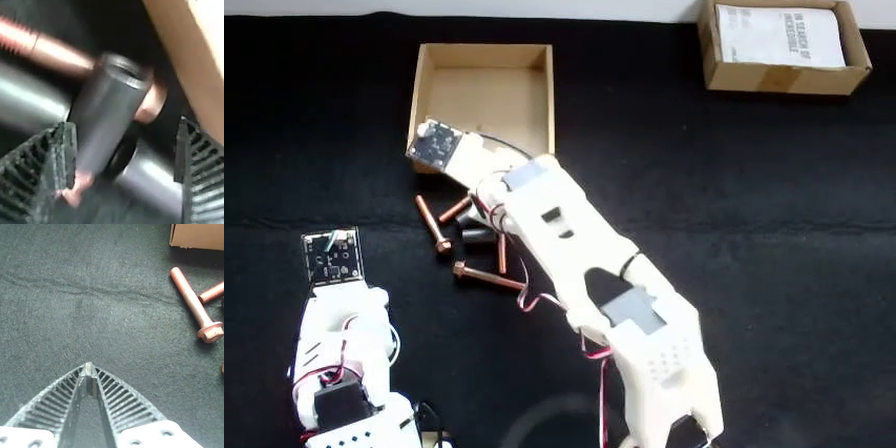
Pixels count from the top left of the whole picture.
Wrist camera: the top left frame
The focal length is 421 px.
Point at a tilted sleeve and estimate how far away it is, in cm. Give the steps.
Location: (108, 103)
Edge pixels: (76, 160), (131, 60)
Apparent size = √((131 − 76)² + (160 − 60)²) = 114 px
Actual size ≈ 3.3 cm
Depth = focal length × actual size / apparent size = 421 × 3.3 / 114 = 12.2 cm
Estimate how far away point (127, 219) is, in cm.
14.6
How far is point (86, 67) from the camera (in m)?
0.13
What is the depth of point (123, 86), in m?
0.11
